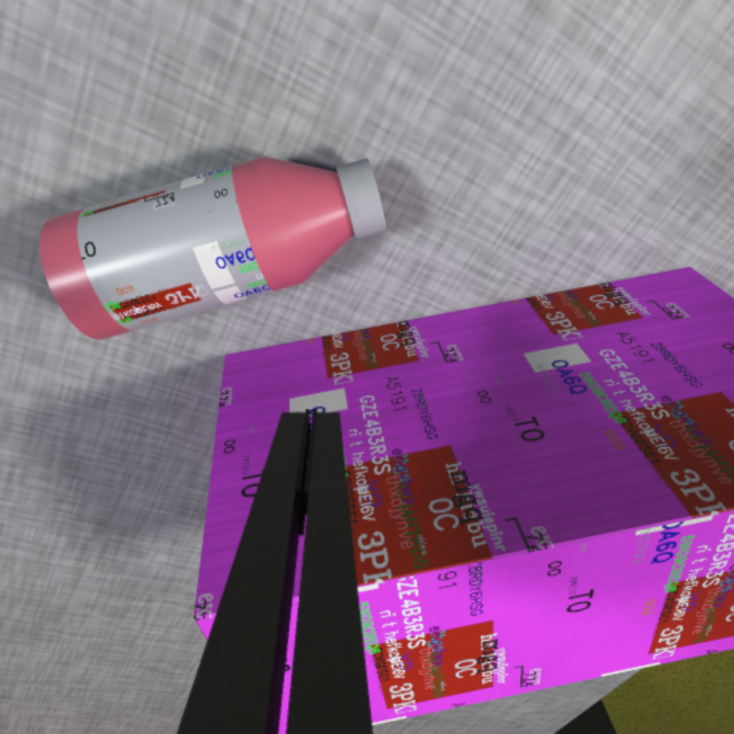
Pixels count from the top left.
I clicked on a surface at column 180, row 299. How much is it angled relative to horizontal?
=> Approximately 22°.
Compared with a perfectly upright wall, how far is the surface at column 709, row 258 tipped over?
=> Approximately 90°.
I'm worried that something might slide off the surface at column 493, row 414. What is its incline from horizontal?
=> Approximately 90°.
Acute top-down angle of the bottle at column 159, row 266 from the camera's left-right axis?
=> Approximately 13°.
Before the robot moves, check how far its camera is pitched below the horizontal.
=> Approximately 54°.
